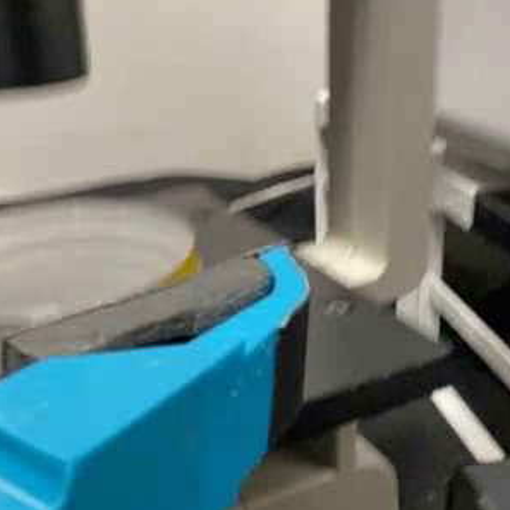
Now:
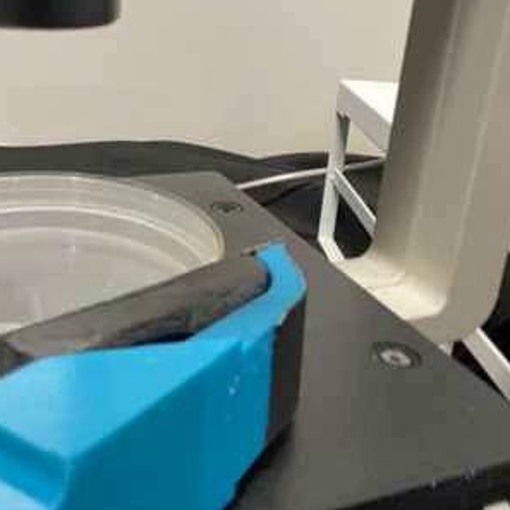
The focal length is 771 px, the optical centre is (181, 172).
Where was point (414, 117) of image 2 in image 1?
[343, 117]
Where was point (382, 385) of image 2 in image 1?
[325, 323]
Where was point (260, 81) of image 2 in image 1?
[246, 108]
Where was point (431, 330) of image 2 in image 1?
[379, 287]
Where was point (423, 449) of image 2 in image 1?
[353, 360]
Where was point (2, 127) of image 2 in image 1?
[12, 180]
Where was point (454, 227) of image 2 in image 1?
[384, 201]
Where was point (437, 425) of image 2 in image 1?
[365, 344]
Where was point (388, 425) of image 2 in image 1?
[328, 348]
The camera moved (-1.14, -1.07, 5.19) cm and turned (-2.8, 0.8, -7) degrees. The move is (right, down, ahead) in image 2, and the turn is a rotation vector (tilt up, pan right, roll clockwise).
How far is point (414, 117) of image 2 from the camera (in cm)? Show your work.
In image 1: (343, 117)
Lens distortion: small
With the camera's turn undone = (343, 117) rotated by (2.8, -0.8, 7) degrees = (340, 99)
Disparity in x = 340 - 414 = -74 px
Pixels from centre = 340 - 181 = 159 px
Depth = (focal length * move right - pixels from centre * move ahead) / disparity = (771 * (-1.14) - 159 * 5.19) / (-74) = (-878.94 - 825.21) / (-74) = -1704.15 / (-74) = 23.0 cm
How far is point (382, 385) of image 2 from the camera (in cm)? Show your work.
In image 1: (325, 323)
Lens distortion: small
With the camera's turn undone = (325, 323) rotated by (2.8, -0.8, 7) degrees = (296, 300)
Disparity in x = 296 - 382 = -86 px
Pixels from centre = 296 - 181 = 115 px
Depth = (focal length * move right - pixels from centre * move ahead) / disparity = (771 * (-1.14) - 115 * 5.19) / (-86) = (-878.94 - 596.85) / (-86) = -1475.79 / (-86) = 17.2 cm
